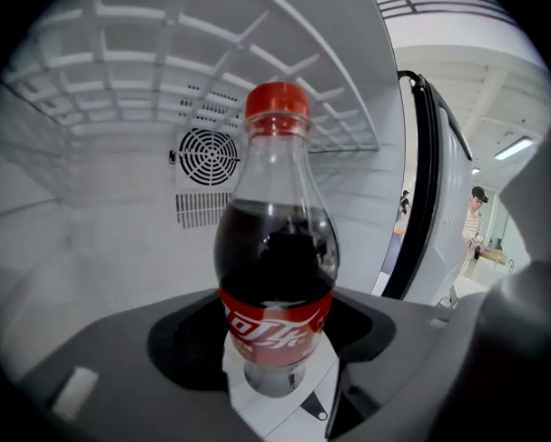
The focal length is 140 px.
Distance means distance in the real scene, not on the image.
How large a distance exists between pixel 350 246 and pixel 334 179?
11.9 cm

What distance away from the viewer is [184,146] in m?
0.14

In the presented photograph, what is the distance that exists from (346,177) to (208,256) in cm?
25.8

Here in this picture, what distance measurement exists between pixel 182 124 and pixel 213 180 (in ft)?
0.28

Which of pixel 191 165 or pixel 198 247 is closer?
pixel 191 165

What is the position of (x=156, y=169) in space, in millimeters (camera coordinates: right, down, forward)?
(-138, -60, 123)

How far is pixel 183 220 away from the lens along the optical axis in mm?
162

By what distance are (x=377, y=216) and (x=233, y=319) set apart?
0.23 meters

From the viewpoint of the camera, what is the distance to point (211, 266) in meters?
0.21

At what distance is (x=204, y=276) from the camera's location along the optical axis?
0.20m

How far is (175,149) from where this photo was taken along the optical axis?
13.1 cm

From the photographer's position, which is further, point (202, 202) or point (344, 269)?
point (344, 269)

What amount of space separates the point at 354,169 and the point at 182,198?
255 mm

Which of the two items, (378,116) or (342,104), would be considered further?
(342,104)

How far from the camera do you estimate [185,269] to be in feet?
0.58

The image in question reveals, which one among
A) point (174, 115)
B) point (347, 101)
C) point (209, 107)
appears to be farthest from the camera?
point (347, 101)

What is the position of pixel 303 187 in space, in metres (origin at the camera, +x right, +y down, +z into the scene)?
(0.011, -0.013, 0.051)

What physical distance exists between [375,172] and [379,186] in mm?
23

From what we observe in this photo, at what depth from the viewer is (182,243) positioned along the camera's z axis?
0.549ft

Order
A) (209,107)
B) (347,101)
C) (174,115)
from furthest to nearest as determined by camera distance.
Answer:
(347,101)
(209,107)
(174,115)

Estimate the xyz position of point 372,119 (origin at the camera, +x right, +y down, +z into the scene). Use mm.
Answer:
(150, -156, 156)

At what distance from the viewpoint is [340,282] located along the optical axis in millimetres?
241

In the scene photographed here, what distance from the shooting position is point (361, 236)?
0.20 metres
